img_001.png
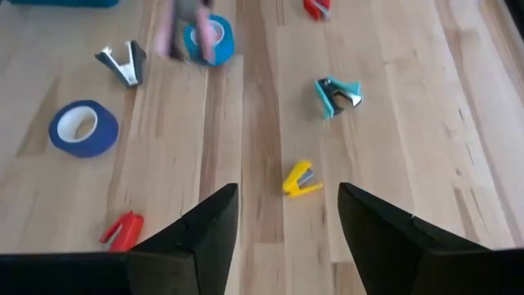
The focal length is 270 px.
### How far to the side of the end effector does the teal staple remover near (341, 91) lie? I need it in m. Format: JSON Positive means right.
{"right_m": 0.074}

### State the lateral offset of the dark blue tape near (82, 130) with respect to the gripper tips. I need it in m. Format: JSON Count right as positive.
{"right_m": -0.230}

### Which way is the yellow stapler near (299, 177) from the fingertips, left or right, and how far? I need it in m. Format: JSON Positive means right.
{"right_m": 0.022}

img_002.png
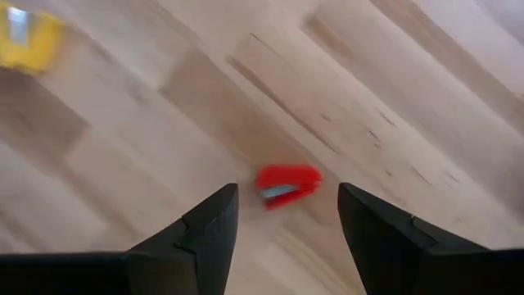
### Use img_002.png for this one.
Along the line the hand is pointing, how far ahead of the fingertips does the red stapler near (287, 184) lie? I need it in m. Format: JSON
{"estimate_m": 0.046}

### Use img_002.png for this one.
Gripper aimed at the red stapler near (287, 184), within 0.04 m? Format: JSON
{"estimate": true}

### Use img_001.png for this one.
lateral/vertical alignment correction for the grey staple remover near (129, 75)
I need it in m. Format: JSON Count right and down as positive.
{"right_m": -0.179, "down_m": -0.025}

